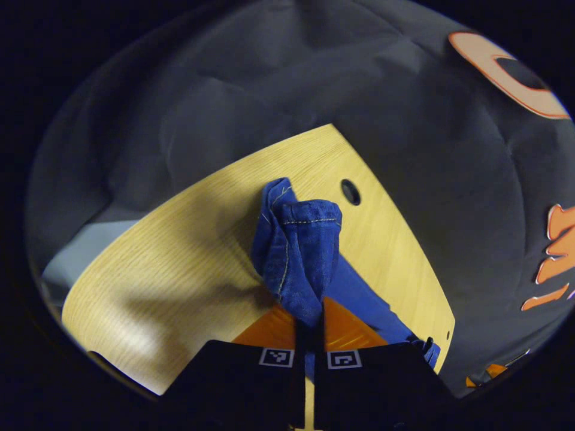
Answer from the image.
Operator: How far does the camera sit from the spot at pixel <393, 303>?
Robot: The spot at pixel <393, 303> lies at roughly 29.1 cm from the camera.
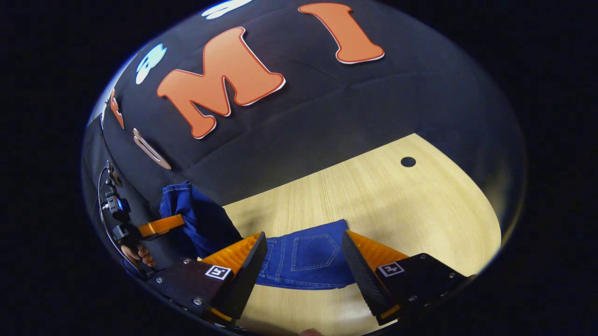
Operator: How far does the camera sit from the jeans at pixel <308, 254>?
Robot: The jeans at pixel <308, 254> lies at roughly 31.2 cm from the camera.
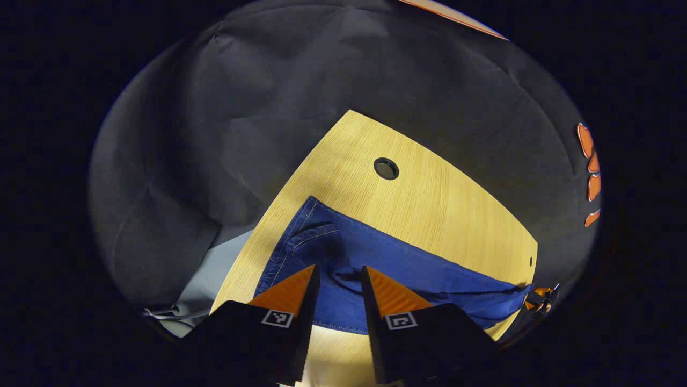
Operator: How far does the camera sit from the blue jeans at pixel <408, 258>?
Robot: The blue jeans at pixel <408, 258> lies at roughly 27.5 cm from the camera.
